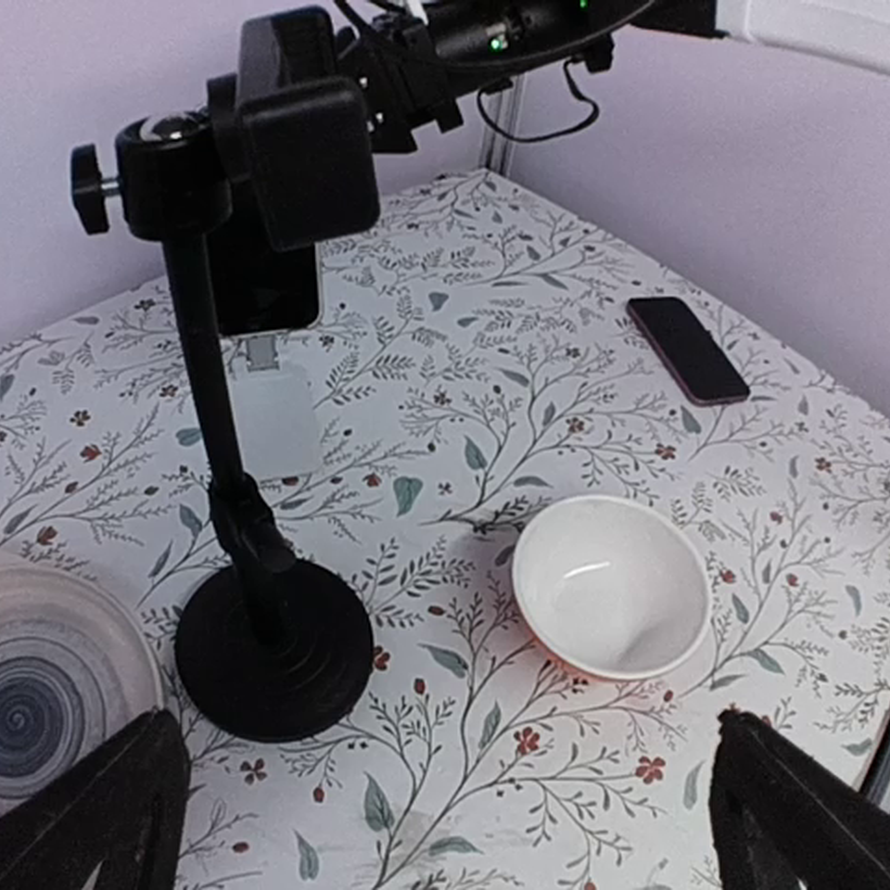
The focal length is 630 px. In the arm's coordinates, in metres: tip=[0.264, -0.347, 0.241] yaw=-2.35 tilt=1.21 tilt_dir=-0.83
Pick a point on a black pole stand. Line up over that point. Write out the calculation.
Black pole stand: at (275, 635)
Where the gripper would land: (381, 869)
Error right in the picture: about -0.062 m
Error up in the picture: about 0.114 m
Picture right, in the arm's axes = (cos(yaw), sin(yaw)) = (cos(-2.35), sin(-2.35)) = (-0.703, -0.711)
Picture up, in the arm's axes = (-sin(yaw), cos(yaw)) = (0.711, -0.703)
Move = error right * picture right + error up * picture up = -0.062 * (-0.703, -0.711) + 0.114 * (0.711, -0.703) = (0.125, -0.036) m
Goal = tip + move = (0.264, -0.347) + (0.125, -0.036) = (0.389, -0.383) m
Length of the move = sqrt(0.125^2 + (-0.036)^2) = 0.130 m
Lined up to begin with (within 0.02 m)? 0.130 >= 0.02, so no
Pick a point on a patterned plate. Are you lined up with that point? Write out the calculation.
Patterned plate: at (25, 668)
Where the gripper would land: (381, 869)
Error right in the picture: about -0.210 m
Error up in the picture: about 0.078 m
Picture right, in the arm's axes = (cos(yaw), sin(yaw)) = (cos(-2.35), sin(-2.35)) = (-0.703, -0.711)
Picture up, in the arm's axes = (-sin(yaw), cos(yaw)) = (0.711, -0.703)
Move = error right * picture right + error up * picture up = -0.210 * (-0.703, -0.711) + 0.078 * (0.711, -0.703) = (0.203, 0.094) m
Goal = tip + move = (0.264, -0.347) + (0.203, 0.094) = (0.467, -0.253) m
Length of the move = sqrt(0.203^2 + 0.094^2) = 0.224 m
Lined up (within 0.02 m)? 0.224 >= 0.02, so no
